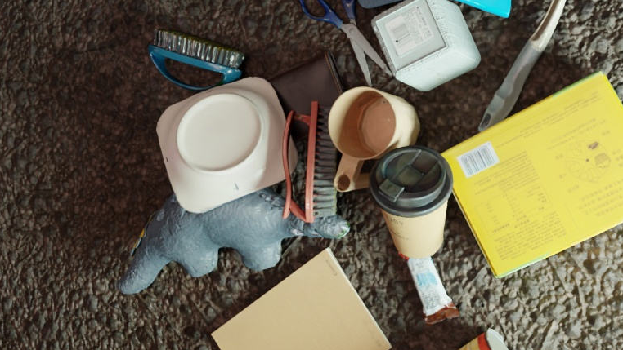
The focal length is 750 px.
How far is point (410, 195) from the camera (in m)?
0.810
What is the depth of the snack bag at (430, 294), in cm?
91.2
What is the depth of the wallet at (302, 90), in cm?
98.0
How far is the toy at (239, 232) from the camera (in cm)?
97.6
